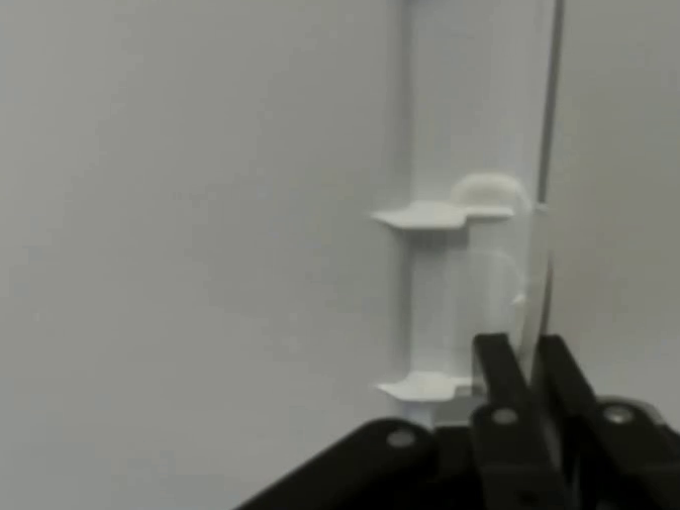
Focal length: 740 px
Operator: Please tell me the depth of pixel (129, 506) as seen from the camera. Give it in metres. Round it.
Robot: Roughly 0.21 m
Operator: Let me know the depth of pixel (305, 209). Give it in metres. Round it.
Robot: Roughly 0.16 m
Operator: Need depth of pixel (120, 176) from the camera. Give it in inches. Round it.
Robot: Roughly 6 in
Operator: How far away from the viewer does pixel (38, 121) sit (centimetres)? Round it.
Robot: Roughly 16 cm
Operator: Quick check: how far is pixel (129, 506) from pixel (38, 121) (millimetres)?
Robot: Roughly 111 mm
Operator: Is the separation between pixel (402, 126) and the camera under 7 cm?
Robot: No
